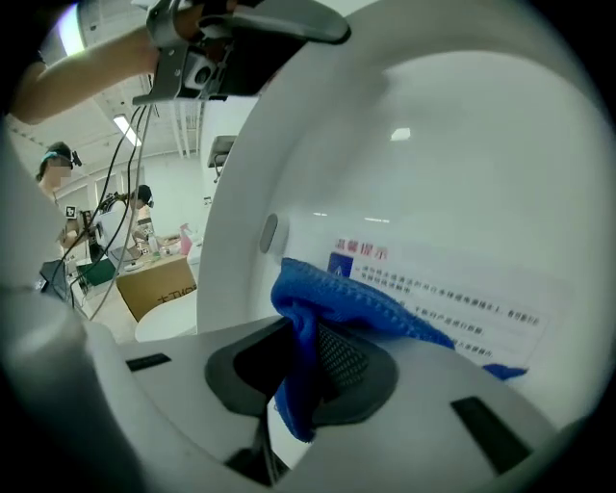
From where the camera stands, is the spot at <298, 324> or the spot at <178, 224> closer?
the spot at <298, 324>
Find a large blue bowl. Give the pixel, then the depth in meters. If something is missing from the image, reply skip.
skip
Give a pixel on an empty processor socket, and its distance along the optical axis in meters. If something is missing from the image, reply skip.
skip
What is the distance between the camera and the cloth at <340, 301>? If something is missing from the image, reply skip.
0.091 m
